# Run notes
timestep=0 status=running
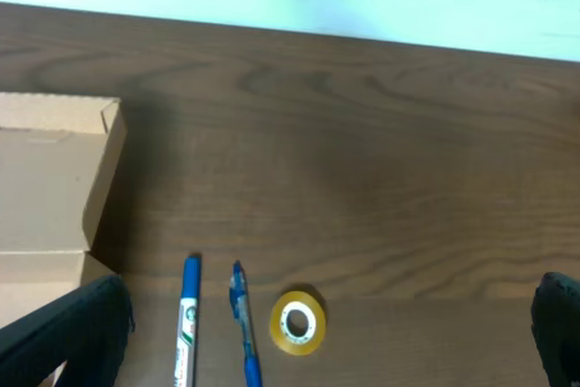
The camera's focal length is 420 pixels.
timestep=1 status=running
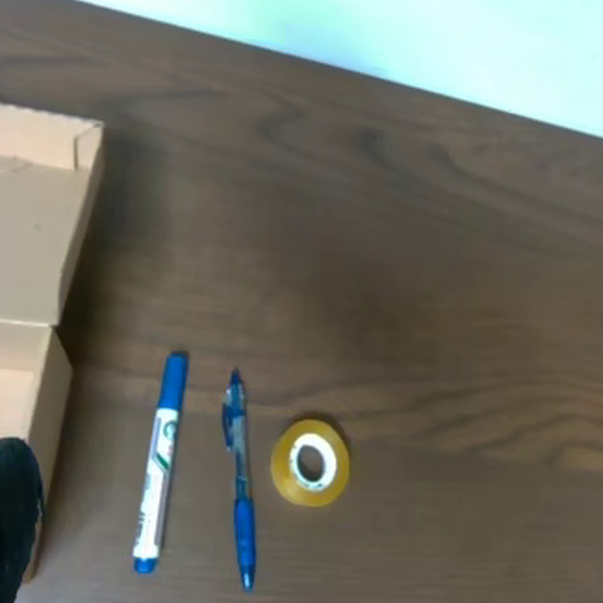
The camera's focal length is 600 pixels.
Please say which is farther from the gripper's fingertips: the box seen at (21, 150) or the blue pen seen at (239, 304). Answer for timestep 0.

box

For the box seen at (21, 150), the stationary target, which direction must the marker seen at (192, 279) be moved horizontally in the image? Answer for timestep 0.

left

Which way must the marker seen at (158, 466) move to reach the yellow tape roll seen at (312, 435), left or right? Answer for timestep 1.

right

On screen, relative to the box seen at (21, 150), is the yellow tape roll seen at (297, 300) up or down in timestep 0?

down

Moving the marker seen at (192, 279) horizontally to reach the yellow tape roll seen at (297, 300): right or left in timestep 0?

right

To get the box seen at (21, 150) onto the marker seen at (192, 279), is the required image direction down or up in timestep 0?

down

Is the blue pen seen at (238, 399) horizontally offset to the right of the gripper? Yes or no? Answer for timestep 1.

no

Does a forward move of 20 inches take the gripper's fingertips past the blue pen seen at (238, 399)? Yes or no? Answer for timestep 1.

yes

